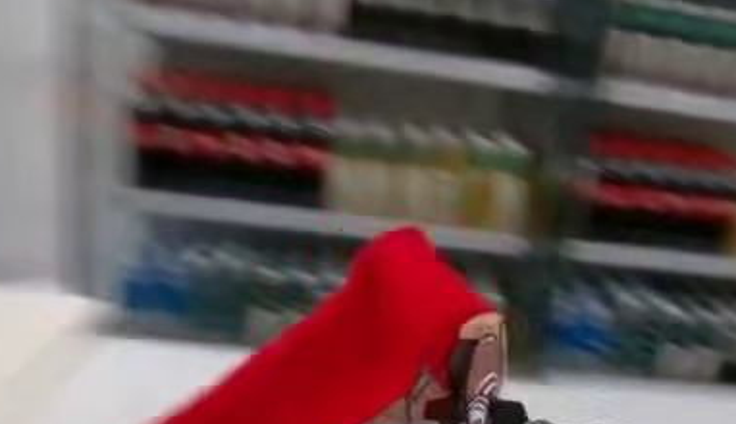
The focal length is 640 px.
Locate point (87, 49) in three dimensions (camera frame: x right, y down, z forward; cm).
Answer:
(-51.5, -29.9, 126.2)

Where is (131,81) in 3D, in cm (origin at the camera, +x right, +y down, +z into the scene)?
(-48.5, -26.7, 140.2)

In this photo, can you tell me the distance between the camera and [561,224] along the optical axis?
1.306 m

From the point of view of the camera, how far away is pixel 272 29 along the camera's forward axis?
4.404ft

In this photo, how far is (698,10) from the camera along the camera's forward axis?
4.453ft

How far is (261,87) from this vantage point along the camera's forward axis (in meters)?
1.471

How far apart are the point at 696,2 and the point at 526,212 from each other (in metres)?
0.784

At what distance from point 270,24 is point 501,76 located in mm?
496

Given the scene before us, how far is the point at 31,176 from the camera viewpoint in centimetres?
207.7

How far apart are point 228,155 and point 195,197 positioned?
0.112m

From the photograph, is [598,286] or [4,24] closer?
[598,286]

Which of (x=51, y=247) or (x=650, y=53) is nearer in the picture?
(x=650, y=53)

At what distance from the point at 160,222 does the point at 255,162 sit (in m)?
0.423

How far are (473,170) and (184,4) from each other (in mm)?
686

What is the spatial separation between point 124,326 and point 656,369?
49.55 inches

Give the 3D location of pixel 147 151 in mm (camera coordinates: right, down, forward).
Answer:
(-455, -123, 1395)

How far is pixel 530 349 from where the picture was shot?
1.397 meters

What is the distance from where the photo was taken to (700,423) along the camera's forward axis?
58.2cm

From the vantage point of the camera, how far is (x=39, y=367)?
571 mm

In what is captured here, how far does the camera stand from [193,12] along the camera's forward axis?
135.3cm
